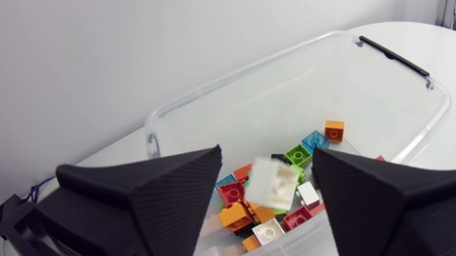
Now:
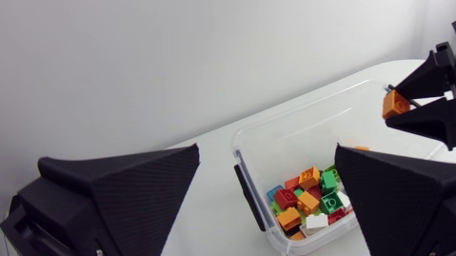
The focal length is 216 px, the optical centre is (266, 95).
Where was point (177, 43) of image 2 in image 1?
[114, 19]
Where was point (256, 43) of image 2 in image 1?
[203, 9]
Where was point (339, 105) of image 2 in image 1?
[293, 66]
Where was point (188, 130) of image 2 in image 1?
[142, 116]
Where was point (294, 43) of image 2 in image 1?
[250, 5]
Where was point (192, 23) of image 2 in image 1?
out of view
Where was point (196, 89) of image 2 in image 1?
[142, 69]
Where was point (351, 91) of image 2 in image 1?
[309, 47]
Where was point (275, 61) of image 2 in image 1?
[229, 28]
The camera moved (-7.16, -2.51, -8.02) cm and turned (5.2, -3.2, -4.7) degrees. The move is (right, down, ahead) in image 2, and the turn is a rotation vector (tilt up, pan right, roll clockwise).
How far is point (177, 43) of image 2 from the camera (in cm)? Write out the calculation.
Match in image 1: (114, 19)
Lens distortion: too large to triangulate
Depth by eye ≈ 43.8 cm
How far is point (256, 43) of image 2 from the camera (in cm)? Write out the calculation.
Match in image 1: (203, 9)
Lens distortion: too large to triangulate
Depth by eye ≈ 52.3 cm
